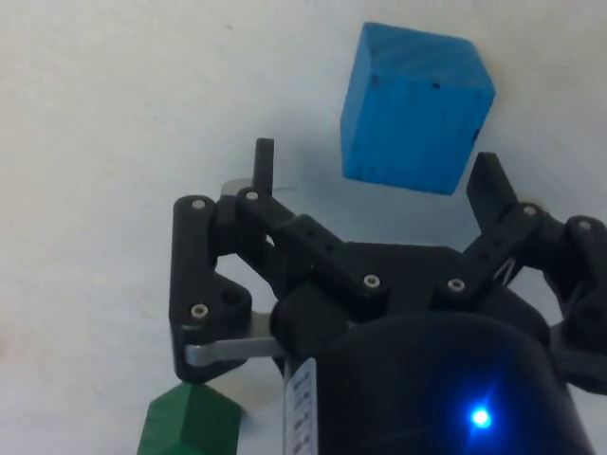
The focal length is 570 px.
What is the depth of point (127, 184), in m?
0.307
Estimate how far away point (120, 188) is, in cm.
30.9
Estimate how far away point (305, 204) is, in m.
0.313
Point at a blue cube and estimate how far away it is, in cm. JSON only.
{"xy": [414, 106], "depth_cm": 22.0}
